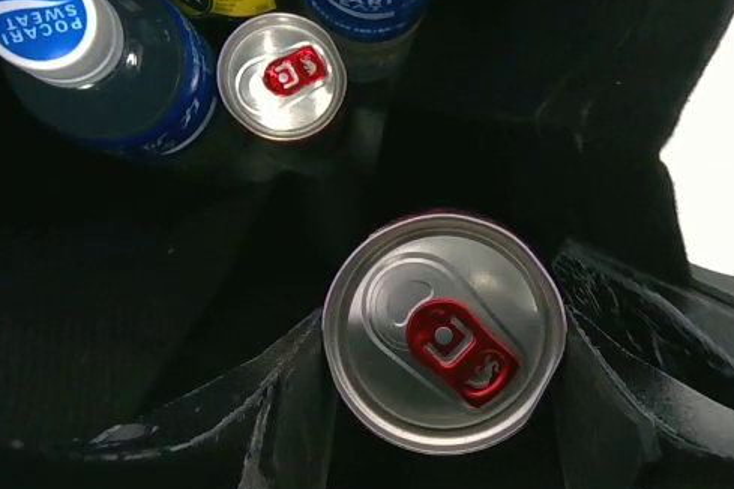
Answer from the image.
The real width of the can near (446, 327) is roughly 49 mm.
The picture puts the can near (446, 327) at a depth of 125 mm.
